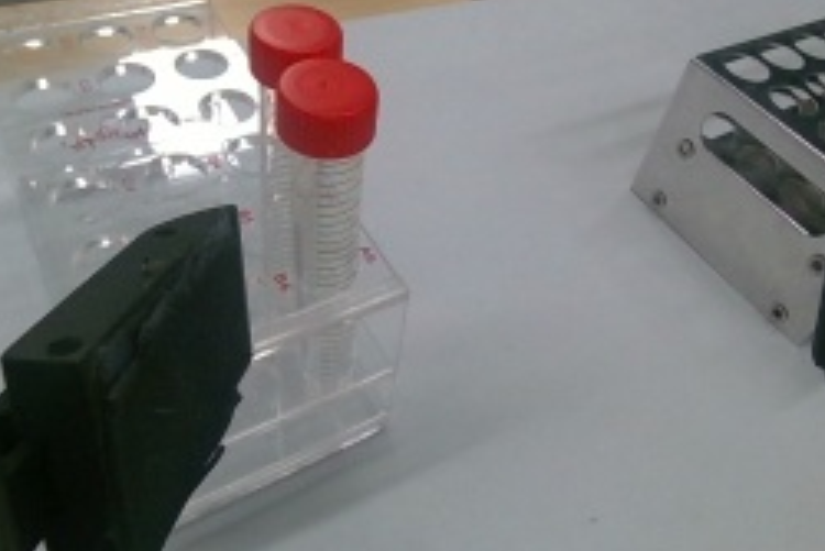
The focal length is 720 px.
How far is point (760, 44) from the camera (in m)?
0.299
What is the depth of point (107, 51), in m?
0.233
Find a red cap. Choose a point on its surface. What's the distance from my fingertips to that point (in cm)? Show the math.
Where the fingertips would meet: at (523, 274), depth ≈ 11.2 cm
Red cap: at (328, 97), depth ≈ 14.3 cm
Ahead = object depth - fingertip depth = 14.3 - 11.2 = 3.1 cm
Right of the fingertips ≈ -3.6 cm
Down from the fingertips ≈ -3.4 cm
Total distance = √(ahead² + right² + down²) = √(3.1² + (-3.6)² + (-3.4)²) = 5.8 cm
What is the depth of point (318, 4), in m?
0.442
